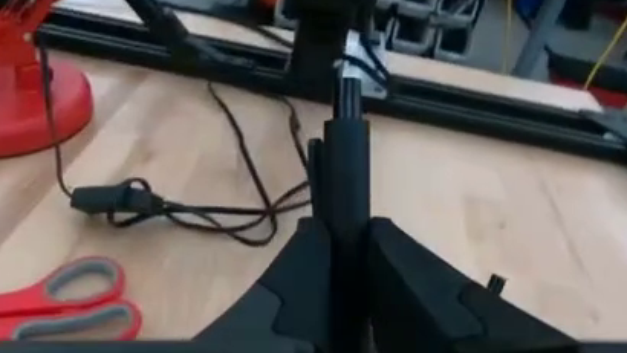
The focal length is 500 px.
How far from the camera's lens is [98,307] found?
0.286 m

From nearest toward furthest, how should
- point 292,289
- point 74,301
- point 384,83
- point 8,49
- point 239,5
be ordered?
point 292,289 < point 74,301 < point 8,49 < point 384,83 < point 239,5

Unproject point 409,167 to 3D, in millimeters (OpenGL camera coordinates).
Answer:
(90, 9, -470)

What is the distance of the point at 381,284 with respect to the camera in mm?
87

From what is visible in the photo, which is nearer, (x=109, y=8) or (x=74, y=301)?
(x=74, y=301)

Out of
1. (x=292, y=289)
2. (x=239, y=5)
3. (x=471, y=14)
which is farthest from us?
(x=239, y=5)

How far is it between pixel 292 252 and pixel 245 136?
1.261 ft

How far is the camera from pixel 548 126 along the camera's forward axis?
1.799 feet

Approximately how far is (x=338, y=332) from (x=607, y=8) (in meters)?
3.915

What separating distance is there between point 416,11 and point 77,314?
1.975 metres

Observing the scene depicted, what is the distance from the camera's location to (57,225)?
339 mm

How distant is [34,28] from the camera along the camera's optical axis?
15.37 inches

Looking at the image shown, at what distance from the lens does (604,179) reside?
51.3 centimetres

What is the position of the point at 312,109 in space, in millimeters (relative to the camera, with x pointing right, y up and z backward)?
(-1, 71, -521)

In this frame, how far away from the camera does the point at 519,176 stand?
0.491 m

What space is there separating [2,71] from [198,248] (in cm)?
25.7

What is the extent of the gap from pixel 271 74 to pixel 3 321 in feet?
1.138

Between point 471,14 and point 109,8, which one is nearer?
point 109,8

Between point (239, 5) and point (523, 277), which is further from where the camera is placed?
point (239, 5)

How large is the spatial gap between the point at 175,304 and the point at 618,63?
358.3cm

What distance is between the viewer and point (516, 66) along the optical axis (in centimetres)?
237.4

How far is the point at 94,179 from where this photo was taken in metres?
0.381

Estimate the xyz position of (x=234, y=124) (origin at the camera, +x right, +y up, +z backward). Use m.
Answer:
(-0.076, 0.050, -0.471)
